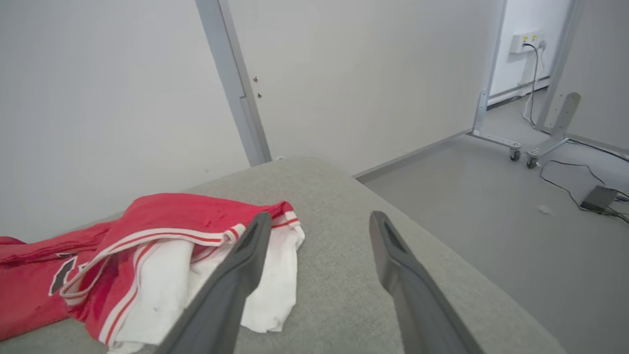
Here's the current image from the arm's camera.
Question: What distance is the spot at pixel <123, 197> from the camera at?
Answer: 52.0 cm or so.

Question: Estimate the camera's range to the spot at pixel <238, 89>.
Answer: That's 59.2 cm.

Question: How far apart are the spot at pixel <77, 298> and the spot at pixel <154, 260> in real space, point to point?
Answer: Straight line: 8.4 cm.

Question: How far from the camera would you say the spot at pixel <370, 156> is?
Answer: The camera is 92.4 cm from the spot at pixel <370, 156>.

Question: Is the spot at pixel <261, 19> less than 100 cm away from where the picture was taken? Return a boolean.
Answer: True

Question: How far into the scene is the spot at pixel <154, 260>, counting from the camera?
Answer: That's 21.4 cm.

